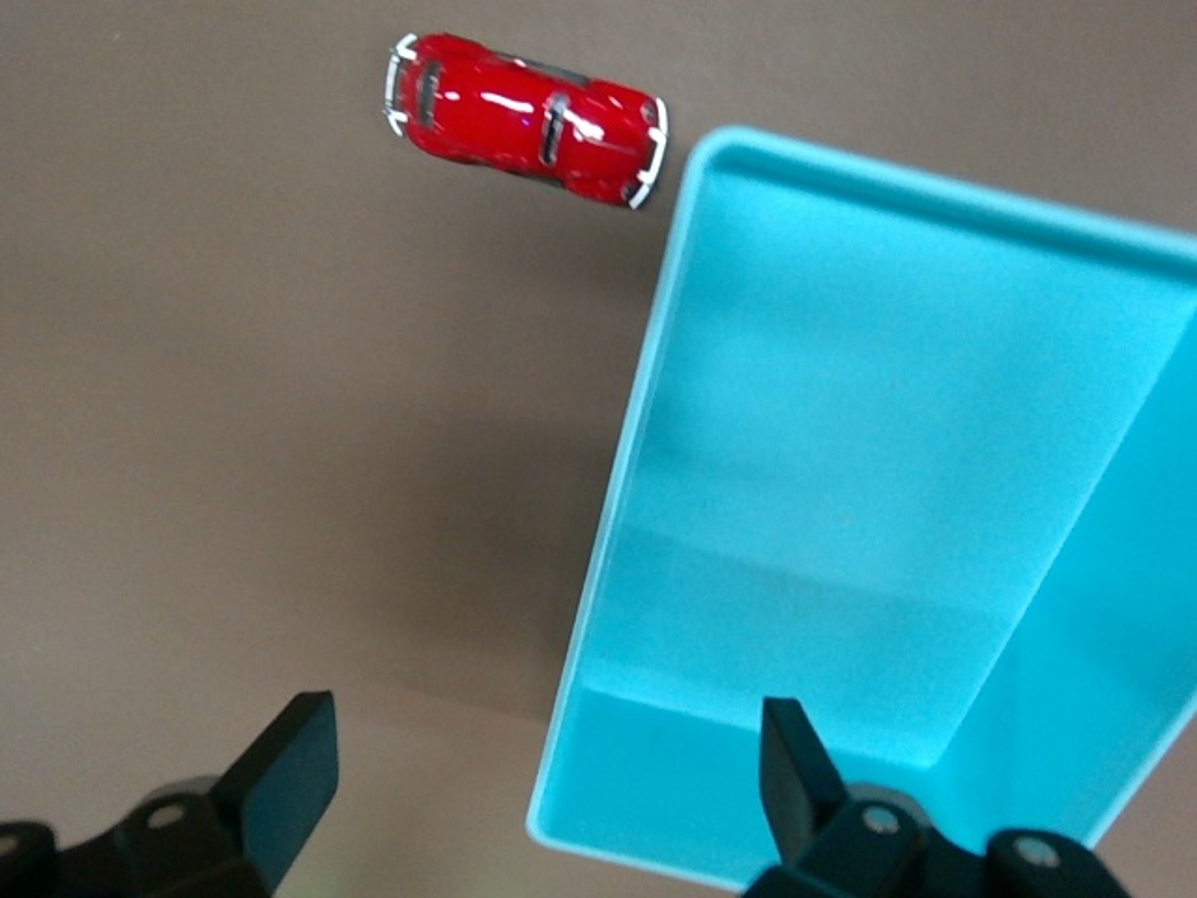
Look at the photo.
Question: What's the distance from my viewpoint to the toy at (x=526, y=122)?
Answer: 0.281 meters

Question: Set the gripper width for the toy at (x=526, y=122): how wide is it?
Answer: 0.042 meters

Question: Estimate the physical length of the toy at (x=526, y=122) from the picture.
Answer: 0.120 meters

